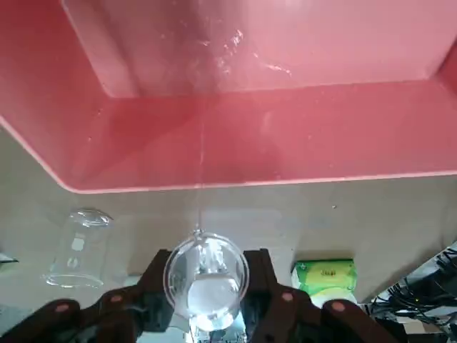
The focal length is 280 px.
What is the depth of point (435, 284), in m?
0.730
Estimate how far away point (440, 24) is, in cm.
21.0
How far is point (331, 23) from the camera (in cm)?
20.7
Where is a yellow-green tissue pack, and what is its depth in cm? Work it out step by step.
Location: (327, 280)
Opposite edges: (292, 285), (355, 282)
Apparent span = √((355 - 292)² + (285 - 282)²) = 63 px
Real span ≈ 14.0 cm
Distance from the camera = focal length × real span / apparent span = 280 × 14.0 / 63 = 62.2 cm
